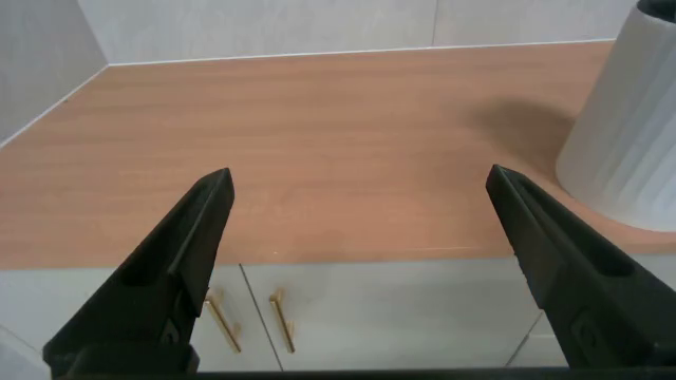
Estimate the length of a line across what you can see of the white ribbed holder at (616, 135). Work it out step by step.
Physical size ≈ 18.8 cm
Opposite edges: (616, 41), (616, 220)
Size in pixels = 220 - 41 = 179 px
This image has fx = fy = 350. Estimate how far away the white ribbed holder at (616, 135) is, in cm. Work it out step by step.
Depth = focal length × physical size / size in pixels = 350 × 18.8 / 179 = 36.8 cm
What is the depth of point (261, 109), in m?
0.610
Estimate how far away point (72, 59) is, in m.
0.707
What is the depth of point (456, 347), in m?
0.562
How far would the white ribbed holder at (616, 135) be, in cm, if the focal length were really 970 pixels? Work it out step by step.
Depth = focal length × physical size / size in pixels = 970 × 18.8 / 179 = 101.9 cm
